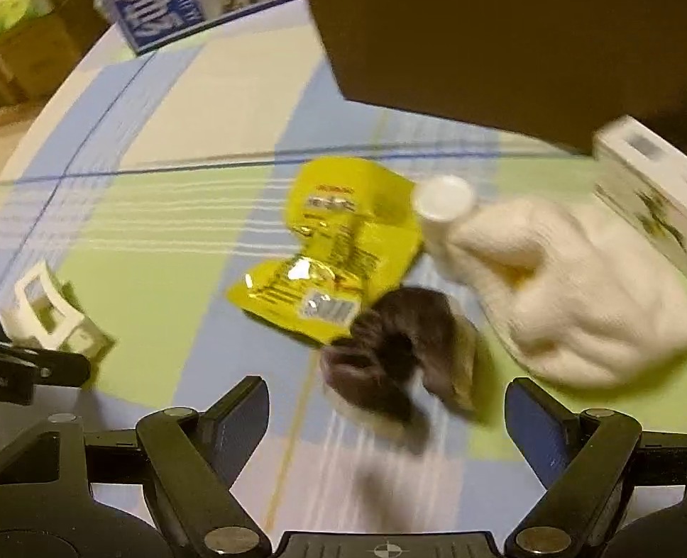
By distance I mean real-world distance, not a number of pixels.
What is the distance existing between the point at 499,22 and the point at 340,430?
0.20 metres

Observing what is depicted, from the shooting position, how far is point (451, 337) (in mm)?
190

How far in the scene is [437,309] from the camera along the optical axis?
199 mm

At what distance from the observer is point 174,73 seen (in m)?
0.46

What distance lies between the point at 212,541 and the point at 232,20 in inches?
20.83

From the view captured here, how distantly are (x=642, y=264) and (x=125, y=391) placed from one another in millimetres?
261

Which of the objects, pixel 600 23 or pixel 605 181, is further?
pixel 605 181

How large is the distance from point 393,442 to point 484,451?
3.8 centimetres

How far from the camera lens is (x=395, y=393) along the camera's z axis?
0.650 ft

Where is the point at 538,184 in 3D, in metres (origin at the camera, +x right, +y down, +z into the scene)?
(0.104, -0.051, 0.270)

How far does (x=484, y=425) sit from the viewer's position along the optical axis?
0.673ft

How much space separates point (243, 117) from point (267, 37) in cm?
11.8

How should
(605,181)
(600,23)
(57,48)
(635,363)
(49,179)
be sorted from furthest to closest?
(57,48) > (49,179) > (605,181) > (600,23) > (635,363)

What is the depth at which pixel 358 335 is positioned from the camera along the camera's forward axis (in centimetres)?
21.0

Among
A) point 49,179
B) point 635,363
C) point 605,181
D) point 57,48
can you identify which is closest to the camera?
point 635,363

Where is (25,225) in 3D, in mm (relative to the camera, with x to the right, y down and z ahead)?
(-276, -43, 399)

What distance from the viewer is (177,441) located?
0.09 metres

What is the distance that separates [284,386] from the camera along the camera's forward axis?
0.24 metres

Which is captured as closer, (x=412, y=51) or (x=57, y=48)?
(x=412, y=51)

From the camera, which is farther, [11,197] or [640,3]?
[11,197]

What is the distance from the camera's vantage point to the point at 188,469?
7.6 cm

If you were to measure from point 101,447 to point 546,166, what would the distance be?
0.26m

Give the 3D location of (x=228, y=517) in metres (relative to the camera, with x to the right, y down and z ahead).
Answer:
(-0.016, 0.031, 0.064)
